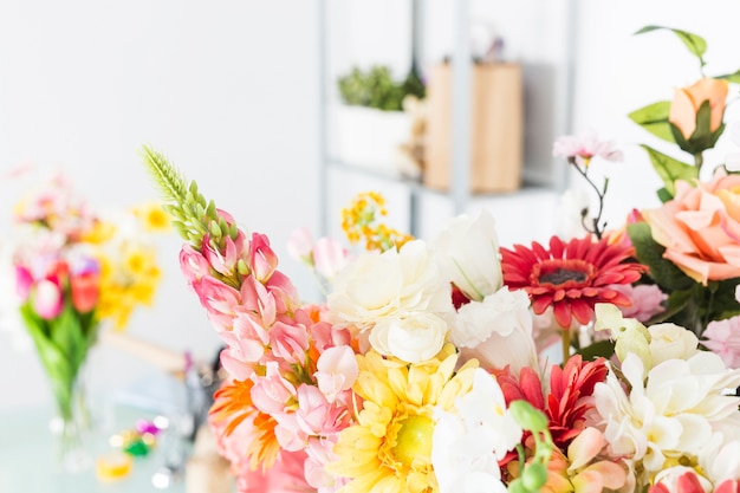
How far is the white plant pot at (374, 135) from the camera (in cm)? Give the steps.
Opposite edges: (328, 124), (409, 135)
True span ≈ 19.7 cm
Span in pixels = √((409 - 328)² + (135 - 124)²) = 82 px
Focal length ≈ 840 px
Distance = focal length × true span / span in pixels = 840 × 19.7 / 82 = 201.8 cm
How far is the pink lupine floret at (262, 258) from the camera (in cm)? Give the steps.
Opposite edges: (261, 233), (264, 284)
True span ≈ 2.1 cm
Span in pixels = √((264 - 261)² + (284 - 233)²) = 51 px
Distance = focal length × true span / span in pixels = 840 × 2.1 / 51 = 34.6 cm
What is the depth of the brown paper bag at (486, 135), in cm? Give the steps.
Opposite edges: (477, 62), (476, 193)
True span ≈ 24.7 cm
Span in pixels = √((477 - 476)² + (193 - 62)²) = 131 px
Distance = focal length × true span / span in pixels = 840 × 24.7 / 131 = 158.4 cm
